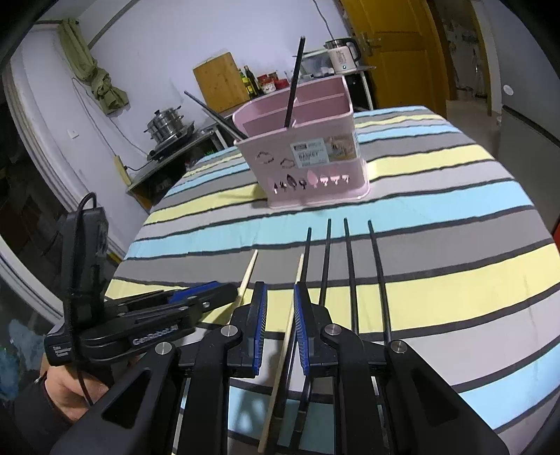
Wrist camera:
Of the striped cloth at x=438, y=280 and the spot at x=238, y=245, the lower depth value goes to the striped cloth at x=438, y=280.
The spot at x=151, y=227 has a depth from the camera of 45cm.
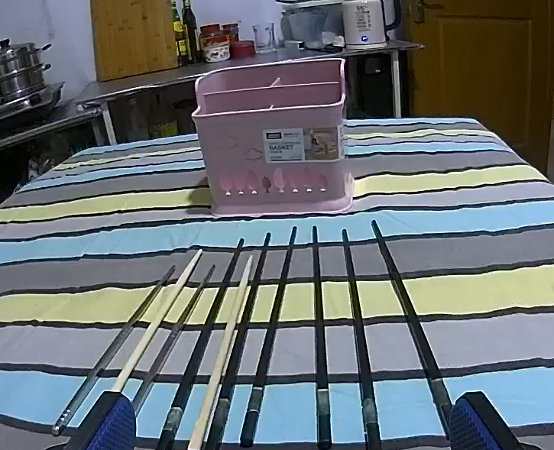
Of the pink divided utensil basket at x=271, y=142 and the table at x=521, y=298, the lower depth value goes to the table.
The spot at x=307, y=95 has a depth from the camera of 46cm.
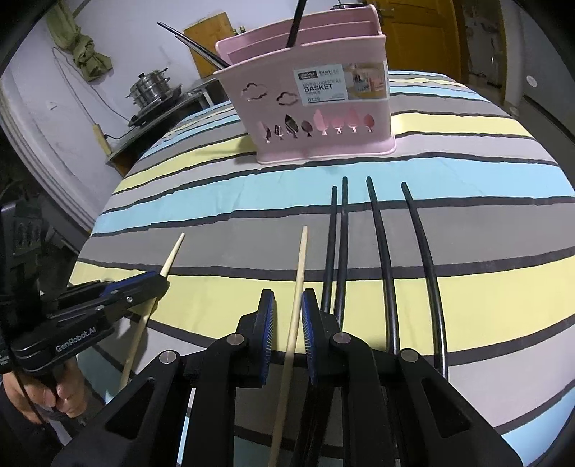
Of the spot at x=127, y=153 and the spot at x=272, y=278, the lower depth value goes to the spot at x=272, y=278.
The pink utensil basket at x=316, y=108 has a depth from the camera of 16cm.
